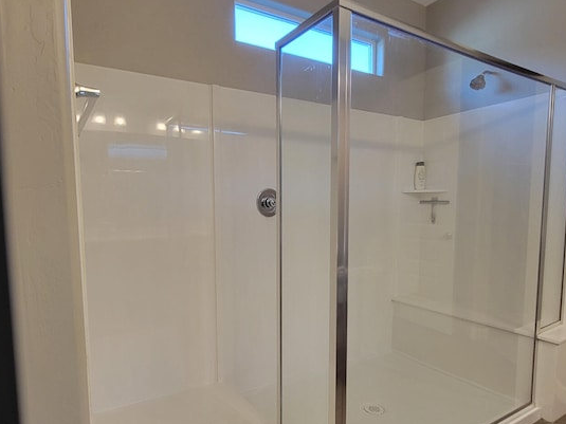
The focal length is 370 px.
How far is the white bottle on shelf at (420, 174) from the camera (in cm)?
271.3
